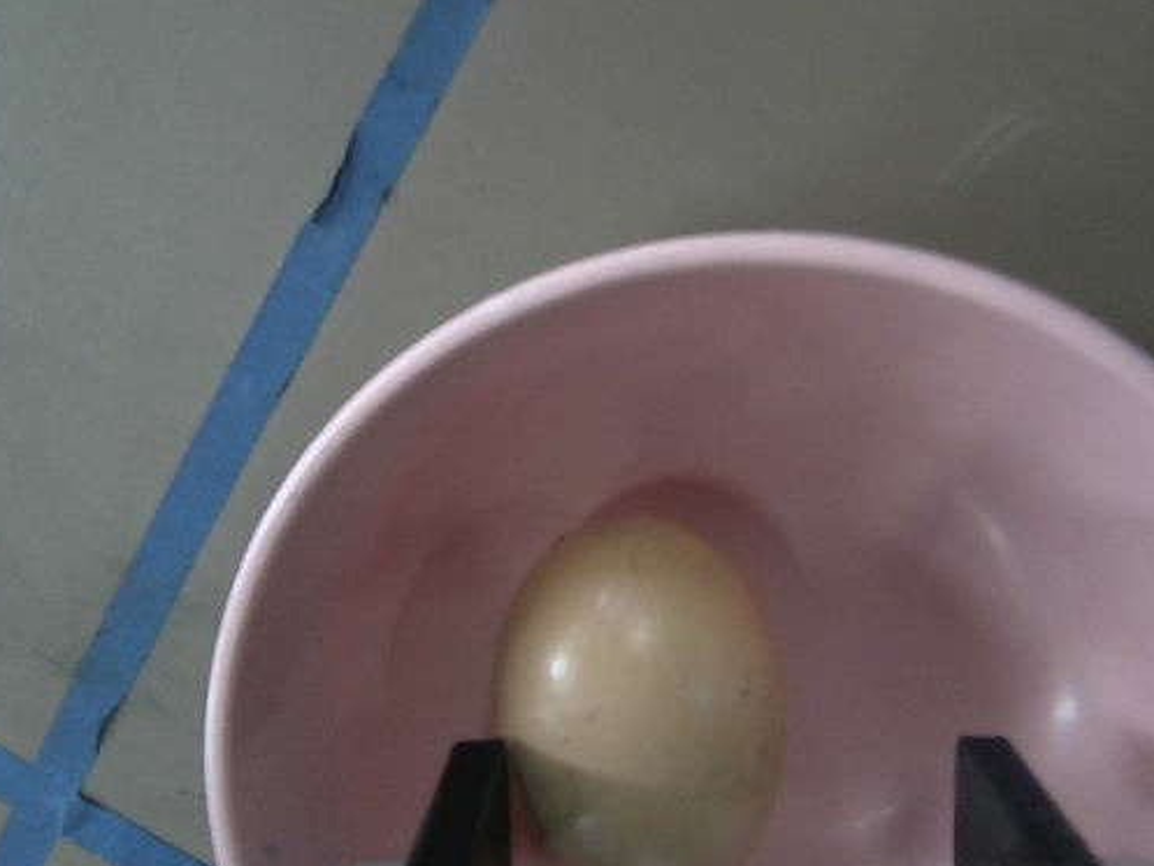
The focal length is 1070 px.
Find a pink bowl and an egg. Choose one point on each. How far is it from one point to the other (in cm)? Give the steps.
Pink bowl: pixel (992, 528), depth ~ 15.8 cm
Egg: pixel (635, 679), depth ~ 14.5 cm
Offset in the image plane ~ 5.6 cm
Depth offset = 15.8 - 14.5 = 1.3 cm
Distance = sqrt(offset in the image plane**2 + depth offset**2) = sqrt(5.6**2 + 1.3**2) = 5.7 cm
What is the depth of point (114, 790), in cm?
19.7
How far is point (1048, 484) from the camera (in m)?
0.141
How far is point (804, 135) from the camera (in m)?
0.164
